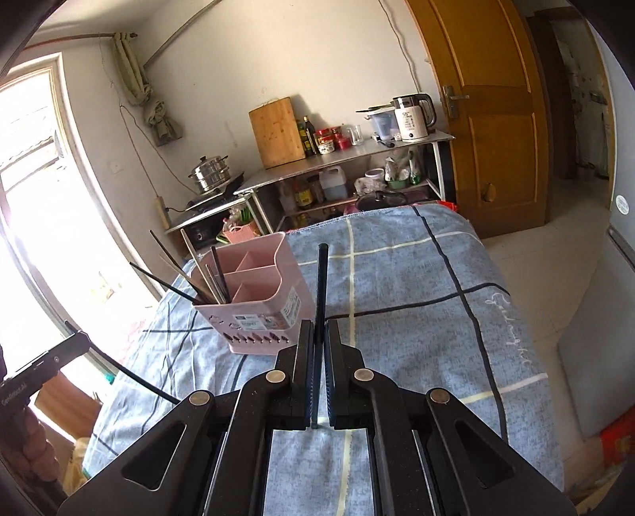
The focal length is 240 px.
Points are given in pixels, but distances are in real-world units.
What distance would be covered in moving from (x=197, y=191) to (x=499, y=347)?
6.884 feet

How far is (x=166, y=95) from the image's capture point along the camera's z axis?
127.9 centimetres

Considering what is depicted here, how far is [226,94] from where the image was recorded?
131.9 centimetres

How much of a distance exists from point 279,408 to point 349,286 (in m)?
0.339

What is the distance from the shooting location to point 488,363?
208mm

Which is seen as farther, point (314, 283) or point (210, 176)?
point (210, 176)

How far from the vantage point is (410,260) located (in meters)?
0.399

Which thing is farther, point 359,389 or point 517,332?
point 517,332

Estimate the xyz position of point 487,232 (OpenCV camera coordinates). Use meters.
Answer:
(1.143, -0.228, 1.325)

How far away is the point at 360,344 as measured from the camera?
303mm

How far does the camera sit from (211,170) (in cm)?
136.3

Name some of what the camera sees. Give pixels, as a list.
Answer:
- black chopstick (320, 286)

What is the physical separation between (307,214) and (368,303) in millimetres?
1417

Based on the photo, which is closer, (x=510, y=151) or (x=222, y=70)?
(x=510, y=151)

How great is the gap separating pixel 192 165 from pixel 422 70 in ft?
5.957

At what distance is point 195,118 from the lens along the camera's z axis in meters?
1.426

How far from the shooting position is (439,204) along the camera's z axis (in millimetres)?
502

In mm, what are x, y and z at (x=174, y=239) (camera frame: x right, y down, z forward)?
(-1017, -196, 1549)
